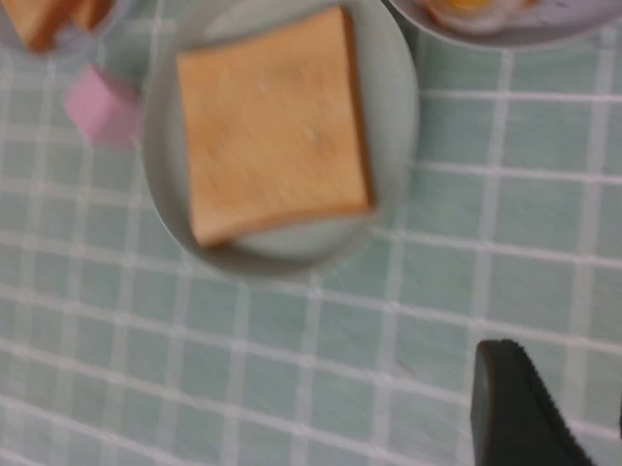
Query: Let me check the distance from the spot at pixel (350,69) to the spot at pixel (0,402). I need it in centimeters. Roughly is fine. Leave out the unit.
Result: 37
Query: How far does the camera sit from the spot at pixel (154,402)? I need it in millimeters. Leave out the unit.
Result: 400
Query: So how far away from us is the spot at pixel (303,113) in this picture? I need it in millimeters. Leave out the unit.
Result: 342
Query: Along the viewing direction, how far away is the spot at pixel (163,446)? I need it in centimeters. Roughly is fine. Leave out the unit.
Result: 39
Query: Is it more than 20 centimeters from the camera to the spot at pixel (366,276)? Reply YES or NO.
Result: YES
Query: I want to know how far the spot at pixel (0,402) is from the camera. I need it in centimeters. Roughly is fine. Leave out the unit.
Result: 47
